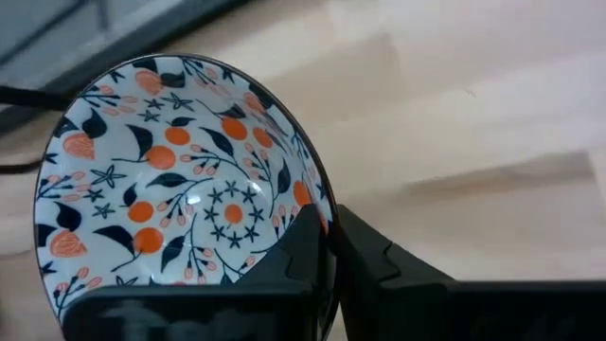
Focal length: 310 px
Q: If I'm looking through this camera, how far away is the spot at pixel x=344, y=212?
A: about 9.8 centimetres
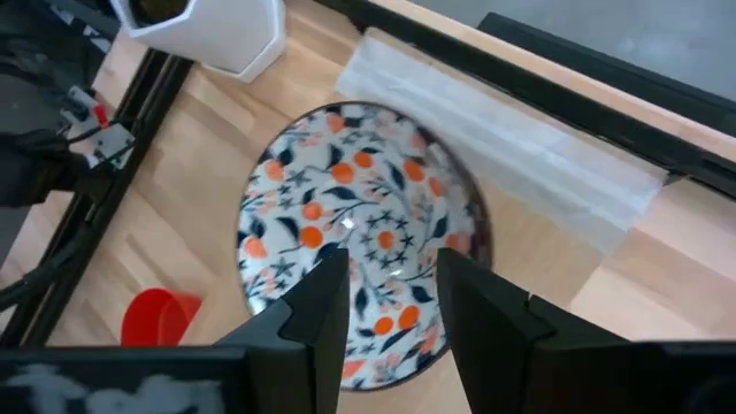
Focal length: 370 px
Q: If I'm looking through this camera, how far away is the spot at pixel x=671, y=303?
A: about 29.3 centimetres
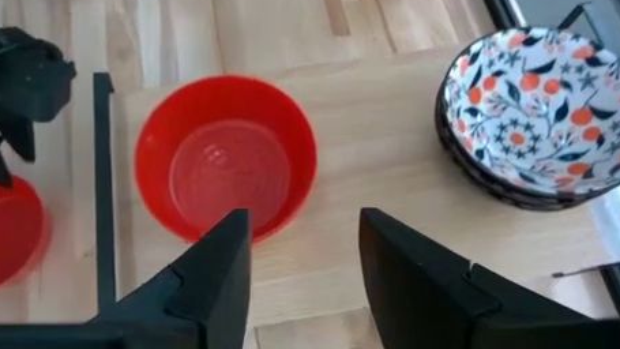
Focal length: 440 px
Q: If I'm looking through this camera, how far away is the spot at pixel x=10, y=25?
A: about 52.4 centimetres
